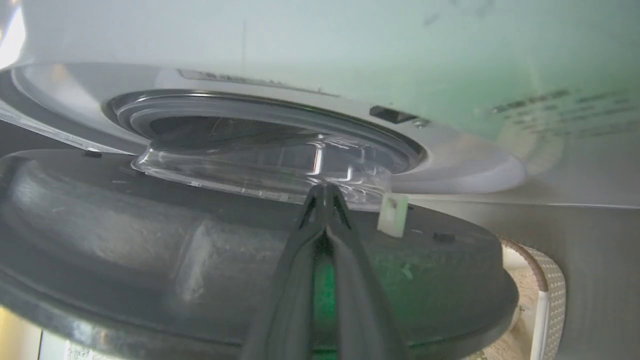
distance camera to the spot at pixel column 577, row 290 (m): 0.374
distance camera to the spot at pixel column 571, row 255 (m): 0.385
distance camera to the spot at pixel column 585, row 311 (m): 0.367
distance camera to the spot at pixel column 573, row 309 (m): 0.370
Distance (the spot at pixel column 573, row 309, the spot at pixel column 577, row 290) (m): 0.031
